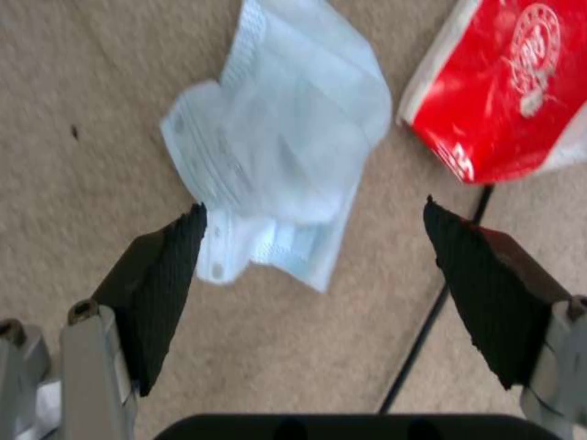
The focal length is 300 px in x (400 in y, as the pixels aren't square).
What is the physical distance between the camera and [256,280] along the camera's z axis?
168 millimetres

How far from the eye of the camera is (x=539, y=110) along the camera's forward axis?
0.640ft

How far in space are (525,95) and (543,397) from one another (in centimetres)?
17.5

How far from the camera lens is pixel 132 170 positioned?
132 millimetres

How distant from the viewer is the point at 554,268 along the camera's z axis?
0.316 m

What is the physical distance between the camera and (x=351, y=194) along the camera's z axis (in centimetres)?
18.1

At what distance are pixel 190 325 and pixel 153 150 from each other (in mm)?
69

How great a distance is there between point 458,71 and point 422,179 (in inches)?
2.17

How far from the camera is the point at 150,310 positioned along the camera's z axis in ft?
0.278

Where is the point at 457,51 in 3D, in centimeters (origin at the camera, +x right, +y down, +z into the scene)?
(10.0, -7.8, 18.1)

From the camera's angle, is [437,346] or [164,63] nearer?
[164,63]

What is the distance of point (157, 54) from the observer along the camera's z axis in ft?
0.420

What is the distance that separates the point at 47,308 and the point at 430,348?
0.832ft

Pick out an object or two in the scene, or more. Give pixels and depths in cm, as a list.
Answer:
- pale blue tissue (280, 153): 15.5 cm
- red packet (507, 92): 19.1 cm

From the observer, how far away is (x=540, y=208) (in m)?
0.282

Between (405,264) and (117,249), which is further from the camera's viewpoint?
(405,264)

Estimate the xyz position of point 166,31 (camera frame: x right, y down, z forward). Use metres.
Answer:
(-0.054, -0.062, 0.128)
